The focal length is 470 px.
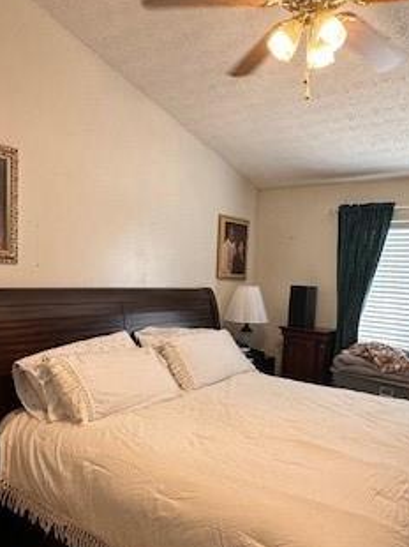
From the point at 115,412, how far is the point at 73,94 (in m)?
2.00

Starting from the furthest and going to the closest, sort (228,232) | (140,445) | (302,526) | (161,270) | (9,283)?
(228,232) > (161,270) > (9,283) > (140,445) > (302,526)

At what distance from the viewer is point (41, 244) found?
2.94 m

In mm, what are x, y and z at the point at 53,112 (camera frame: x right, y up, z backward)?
(-920, 961, -2977)

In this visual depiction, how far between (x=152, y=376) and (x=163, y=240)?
4.57 ft

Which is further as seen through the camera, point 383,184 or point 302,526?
point 383,184

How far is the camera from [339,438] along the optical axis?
2.07m

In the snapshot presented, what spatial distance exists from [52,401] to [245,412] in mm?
1012

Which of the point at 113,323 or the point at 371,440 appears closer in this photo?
the point at 371,440

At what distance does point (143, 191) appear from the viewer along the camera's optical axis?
3.57 m

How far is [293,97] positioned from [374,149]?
83cm

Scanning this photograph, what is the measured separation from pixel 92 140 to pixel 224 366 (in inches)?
69.1

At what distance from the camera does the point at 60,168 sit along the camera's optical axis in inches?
119

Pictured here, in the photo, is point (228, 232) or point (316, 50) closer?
point (316, 50)

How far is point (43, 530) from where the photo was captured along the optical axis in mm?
1938

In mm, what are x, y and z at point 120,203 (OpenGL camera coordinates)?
(-596, 472, -3403)

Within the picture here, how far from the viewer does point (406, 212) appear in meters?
3.91

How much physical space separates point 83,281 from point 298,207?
2.29 metres

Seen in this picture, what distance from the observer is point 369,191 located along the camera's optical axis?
162 inches

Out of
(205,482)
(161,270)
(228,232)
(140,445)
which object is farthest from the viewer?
(228,232)

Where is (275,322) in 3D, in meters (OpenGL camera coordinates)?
(0.72, -0.52, -4.67)

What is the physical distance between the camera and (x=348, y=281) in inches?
162

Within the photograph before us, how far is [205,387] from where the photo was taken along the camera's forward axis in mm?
2955
